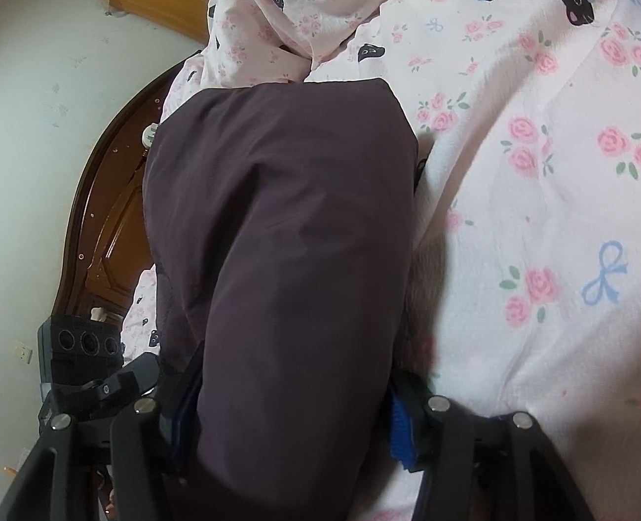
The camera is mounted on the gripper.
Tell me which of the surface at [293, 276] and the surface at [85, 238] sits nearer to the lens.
surface at [293, 276]
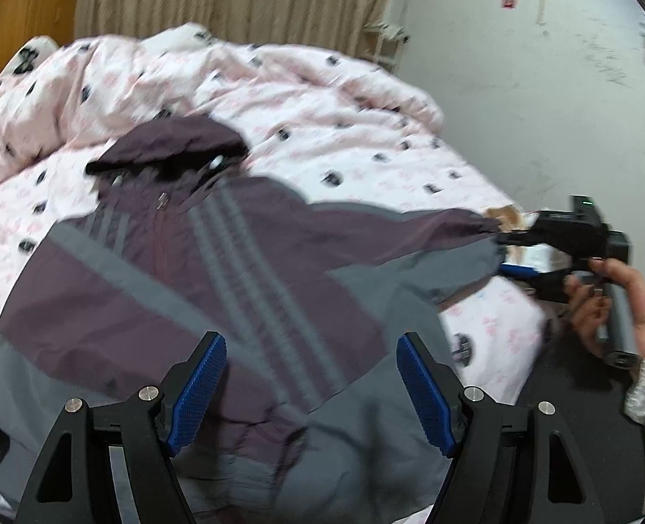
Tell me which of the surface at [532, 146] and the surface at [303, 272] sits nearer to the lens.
surface at [303, 272]
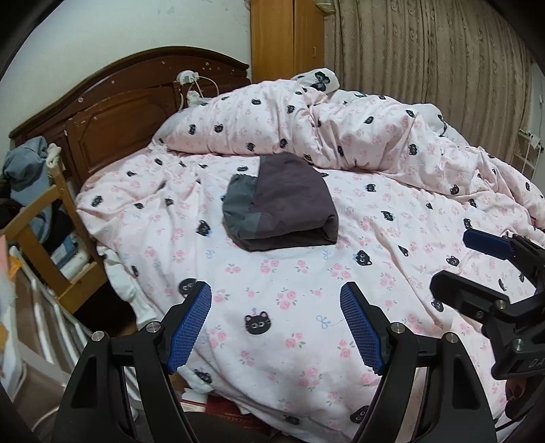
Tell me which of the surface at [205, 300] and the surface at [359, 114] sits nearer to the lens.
surface at [205, 300]
